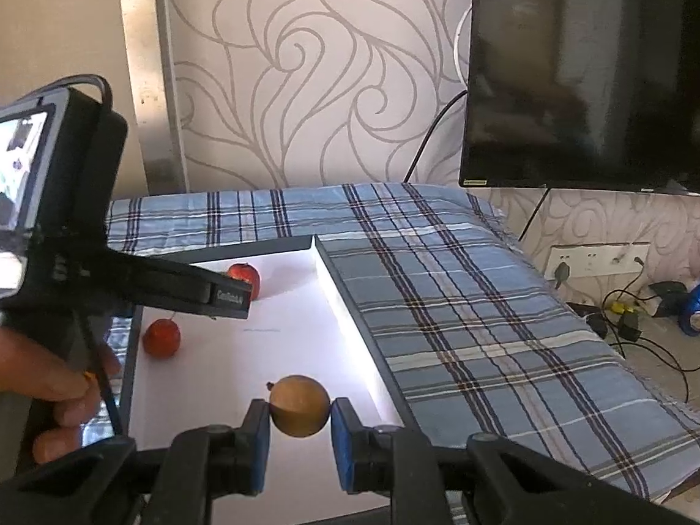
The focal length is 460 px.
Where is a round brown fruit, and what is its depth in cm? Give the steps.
Pixel: (297, 398)
Edge pixels: (296, 375), (304, 437)
Apparent span = √((304 - 296)² + (437 - 375)²) = 63 px
Actual span ≈ 1.9 cm
Depth = focal length · actual span / apparent span = 460 · 1.9 / 63 = 13.9 cm
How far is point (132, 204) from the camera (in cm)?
58.1
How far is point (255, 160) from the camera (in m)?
0.727
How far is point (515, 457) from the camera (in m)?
0.077
